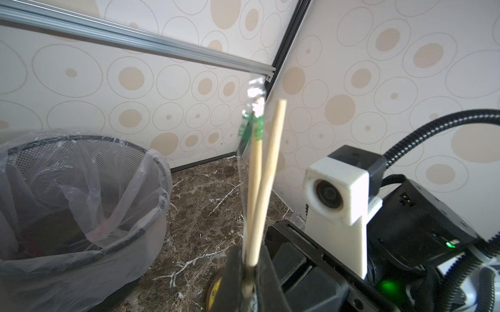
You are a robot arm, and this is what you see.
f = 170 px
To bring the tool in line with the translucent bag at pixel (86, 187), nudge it left.
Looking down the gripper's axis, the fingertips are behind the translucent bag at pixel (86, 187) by 22.9 centimeters.
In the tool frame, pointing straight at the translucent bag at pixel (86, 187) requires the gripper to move down.
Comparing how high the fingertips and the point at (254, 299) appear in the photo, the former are higher.
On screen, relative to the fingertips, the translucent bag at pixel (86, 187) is higher.
